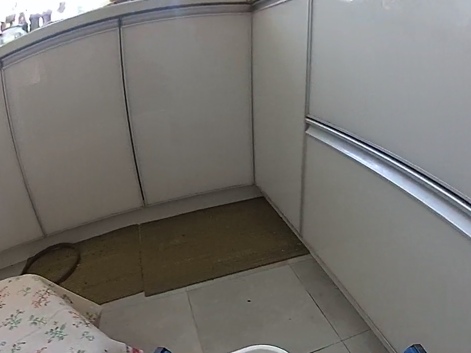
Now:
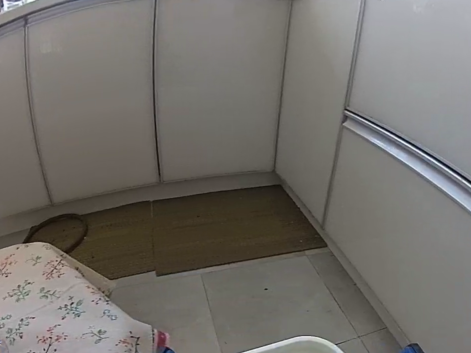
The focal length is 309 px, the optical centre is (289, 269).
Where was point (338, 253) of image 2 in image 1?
[319, 259]
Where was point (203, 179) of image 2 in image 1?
[186, 199]
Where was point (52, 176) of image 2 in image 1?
[42, 209]
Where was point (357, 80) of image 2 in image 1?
[313, 86]
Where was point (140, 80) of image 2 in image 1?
[114, 110]
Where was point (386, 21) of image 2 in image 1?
[332, 23]
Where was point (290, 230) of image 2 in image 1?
[272, 241]
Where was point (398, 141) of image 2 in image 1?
[357, 144]
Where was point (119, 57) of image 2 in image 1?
[91, 90]
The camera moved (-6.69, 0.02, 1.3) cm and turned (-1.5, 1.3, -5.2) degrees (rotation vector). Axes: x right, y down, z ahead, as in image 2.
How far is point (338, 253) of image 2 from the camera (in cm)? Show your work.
Same point in image 1: (319, 259)
Lens distortion: small
Without the rotation = (319, 259) rotated by (1.5, -1.3, 5.2) degrees = (313, 253)
Disparity in x = 313 - 338 = -25 px
Pixels from centre = 313 - 289 = 24 px
Depth = (focal length × move right - pixels from centre × move ahead) / disparity = (309 × (-6.69) - 24 × 1.3) / (-25) = (-2067.21 - 31.2) / (-25) = -2098.41 / (-25) = 83.9 cm
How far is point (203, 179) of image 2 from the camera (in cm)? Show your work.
Same point in image 1: (186, 199)
Lens distortion: too large to triangulate
Depth ≈ 100.3 cm
